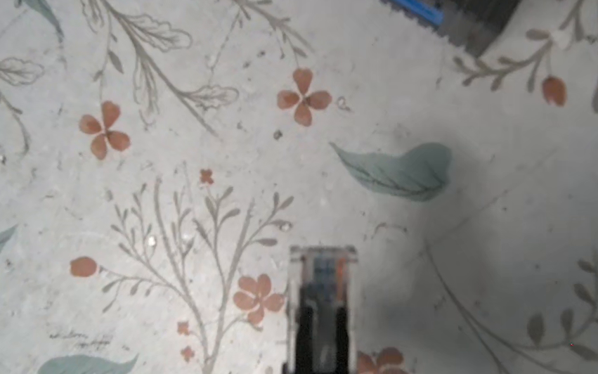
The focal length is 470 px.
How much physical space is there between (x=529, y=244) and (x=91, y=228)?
0.371 ft

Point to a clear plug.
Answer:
[321,300]

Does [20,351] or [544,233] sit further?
[20,351]

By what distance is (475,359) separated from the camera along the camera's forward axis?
0.12 meters

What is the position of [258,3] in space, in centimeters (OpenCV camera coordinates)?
(-1.0, -4.3, 11.5)

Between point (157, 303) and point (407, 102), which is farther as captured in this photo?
point (157, 303)

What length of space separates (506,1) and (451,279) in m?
0.06

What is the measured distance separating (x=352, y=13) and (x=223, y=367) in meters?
0.09

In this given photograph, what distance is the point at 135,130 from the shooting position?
0.415ft

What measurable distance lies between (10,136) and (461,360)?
5.20 inches

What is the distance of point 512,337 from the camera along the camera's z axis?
0.371ft

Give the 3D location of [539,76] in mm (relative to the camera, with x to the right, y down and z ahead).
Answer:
(55, -24, 104)

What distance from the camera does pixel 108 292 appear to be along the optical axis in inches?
5.30

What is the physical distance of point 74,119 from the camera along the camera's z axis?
130 mm

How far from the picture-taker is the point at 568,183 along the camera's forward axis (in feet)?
0.35

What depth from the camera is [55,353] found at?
14.1cm

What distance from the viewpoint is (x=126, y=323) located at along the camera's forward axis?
135 mm
